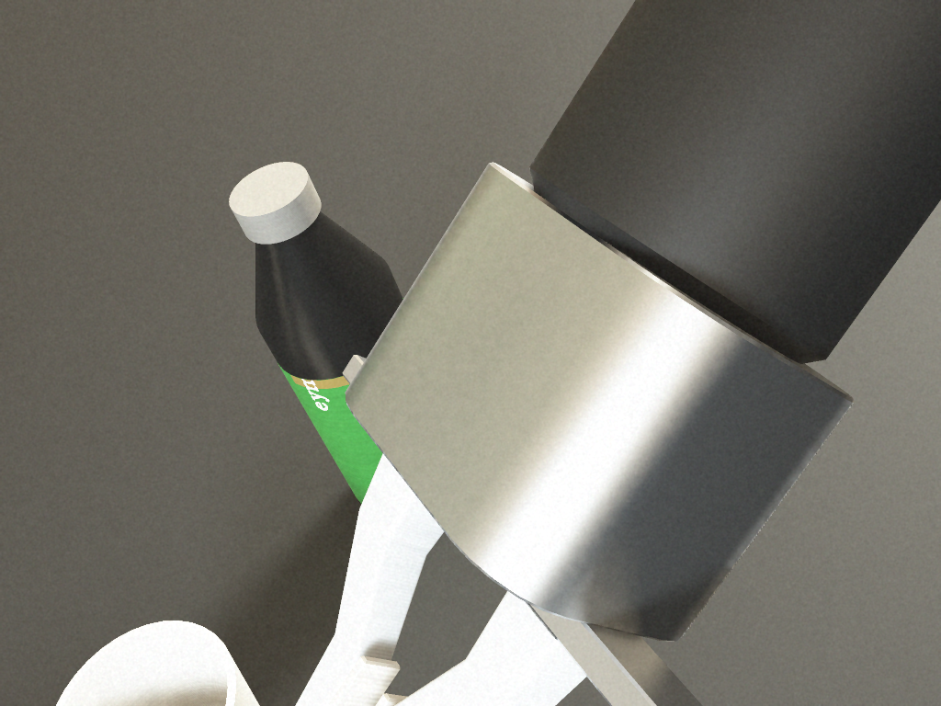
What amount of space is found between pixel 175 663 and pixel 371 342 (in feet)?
0.448

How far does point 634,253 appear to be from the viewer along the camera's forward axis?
0.175 meters

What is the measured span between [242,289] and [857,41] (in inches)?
20.76

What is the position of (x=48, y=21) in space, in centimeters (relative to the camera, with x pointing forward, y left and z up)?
(101.5, 38.9, 30.6)

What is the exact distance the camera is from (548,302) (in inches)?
7.09

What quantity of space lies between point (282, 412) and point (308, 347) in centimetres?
17.0

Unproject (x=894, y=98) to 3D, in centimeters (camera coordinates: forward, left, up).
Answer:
(16.6, -6.4, 3.8)

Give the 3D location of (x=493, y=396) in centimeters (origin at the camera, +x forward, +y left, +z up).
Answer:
(18.2, -0.4, -0.7)

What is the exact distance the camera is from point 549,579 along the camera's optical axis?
0.173 meters

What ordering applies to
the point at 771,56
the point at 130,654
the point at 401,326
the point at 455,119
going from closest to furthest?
the point at 771,56
the point at 401,326
the point at 130,654
the point at 455,119

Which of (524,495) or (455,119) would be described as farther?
(455,119)

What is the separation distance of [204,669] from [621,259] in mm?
288

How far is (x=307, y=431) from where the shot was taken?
557mm

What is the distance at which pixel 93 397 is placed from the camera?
24.50 inches

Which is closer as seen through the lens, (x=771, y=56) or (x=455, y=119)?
(x=771, y=56)

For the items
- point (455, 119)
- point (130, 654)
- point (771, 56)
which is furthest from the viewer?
point (455, 119)

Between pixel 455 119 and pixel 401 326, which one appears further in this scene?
pixel 455 119

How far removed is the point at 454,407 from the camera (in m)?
0.188

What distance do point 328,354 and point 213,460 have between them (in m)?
0.177

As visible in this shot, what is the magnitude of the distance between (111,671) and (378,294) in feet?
0.542

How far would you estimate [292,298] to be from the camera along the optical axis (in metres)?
0.402

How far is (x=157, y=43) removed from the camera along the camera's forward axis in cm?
91.8

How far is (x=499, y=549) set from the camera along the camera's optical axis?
0.174 metres
